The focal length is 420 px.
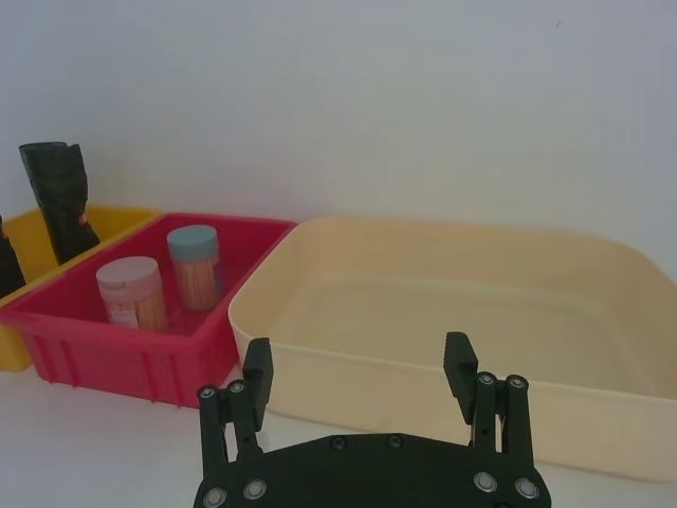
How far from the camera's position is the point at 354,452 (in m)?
0.108

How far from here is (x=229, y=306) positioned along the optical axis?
32.2cm

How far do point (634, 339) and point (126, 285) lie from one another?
0.455 meters

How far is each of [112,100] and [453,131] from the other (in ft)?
1.415

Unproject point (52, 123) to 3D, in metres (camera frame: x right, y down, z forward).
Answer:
(-0.395, -0.179, 0.564)

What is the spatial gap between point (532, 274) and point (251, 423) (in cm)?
40.9

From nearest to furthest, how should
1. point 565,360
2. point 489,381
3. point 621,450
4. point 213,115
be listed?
point 489,381
point 621,450
point 565,360
point 213,115

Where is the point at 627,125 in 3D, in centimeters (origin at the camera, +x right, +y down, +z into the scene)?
(26.2, -11.7, 37.5)

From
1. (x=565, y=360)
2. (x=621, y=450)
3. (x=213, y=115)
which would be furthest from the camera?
(x=213, y=115)

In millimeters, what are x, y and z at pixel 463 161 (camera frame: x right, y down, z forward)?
(132, -99, 445)

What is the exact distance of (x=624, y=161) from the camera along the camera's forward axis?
1.285 feet

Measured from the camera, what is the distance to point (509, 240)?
45.9 centimetres

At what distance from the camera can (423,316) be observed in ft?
1.437

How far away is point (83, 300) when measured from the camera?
392 millimetres

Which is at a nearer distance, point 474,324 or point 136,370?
point 136,370

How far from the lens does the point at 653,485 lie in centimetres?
27.5

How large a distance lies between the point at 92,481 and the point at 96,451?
0.077 ft

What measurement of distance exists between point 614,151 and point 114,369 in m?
0.484

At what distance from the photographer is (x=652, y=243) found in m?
0.426

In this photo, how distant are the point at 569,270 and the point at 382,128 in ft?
0.841

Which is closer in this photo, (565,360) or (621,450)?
(621,450)

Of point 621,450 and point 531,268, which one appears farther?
point 531,268

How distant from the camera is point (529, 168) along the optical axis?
426 millimetres
